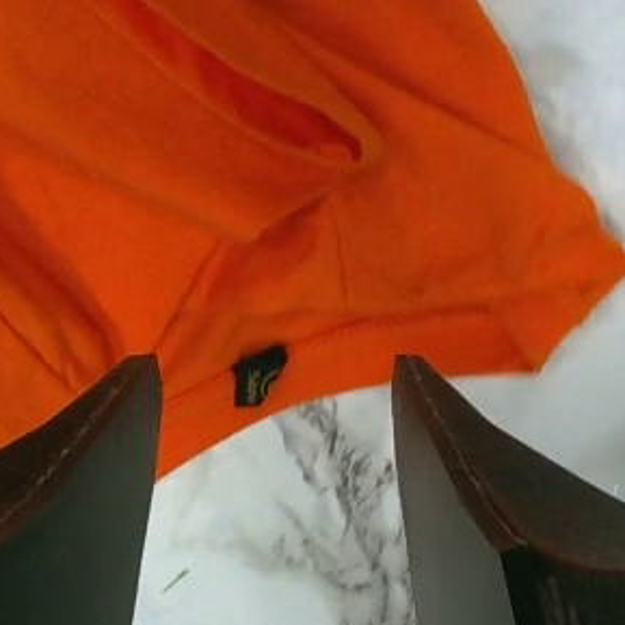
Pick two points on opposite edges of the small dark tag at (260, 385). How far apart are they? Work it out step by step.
Real size ≈ 1.6 cm
Edges: (260, 351), (260, 405)
Size in the image = 405 - 351 = 54 px
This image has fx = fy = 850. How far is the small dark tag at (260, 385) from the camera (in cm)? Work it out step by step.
Depth = focal length × real size / size in the image = 850 × 1.6 / 54 = 25.2 cm
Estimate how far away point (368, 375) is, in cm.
25.7
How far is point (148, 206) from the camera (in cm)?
23.4
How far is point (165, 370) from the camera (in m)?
0.254
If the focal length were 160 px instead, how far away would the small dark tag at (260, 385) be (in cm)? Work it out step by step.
Depth = focal length × real size / size in the image = 160 × 1.6 / 54 = 4.7 cm
